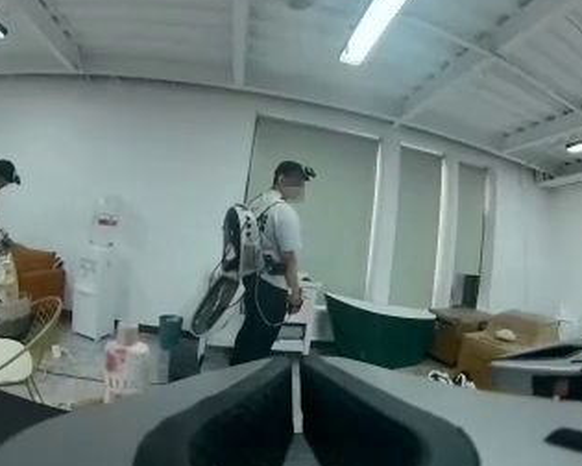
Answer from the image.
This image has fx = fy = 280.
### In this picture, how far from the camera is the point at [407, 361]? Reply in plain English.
The camera is 2.54 m from the point at [407, 361].

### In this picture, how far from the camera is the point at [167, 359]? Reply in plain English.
The camera is 2.18 m from the point at [167, 359].

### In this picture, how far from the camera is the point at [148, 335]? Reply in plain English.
The camera is 2.52 m from the point at [148, 335].

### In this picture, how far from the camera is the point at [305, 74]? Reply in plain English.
The camera is 2.61 m from the point at [305, 74].

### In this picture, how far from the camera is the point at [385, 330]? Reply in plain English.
The camera is 2.36 m from the point at [385, 330].

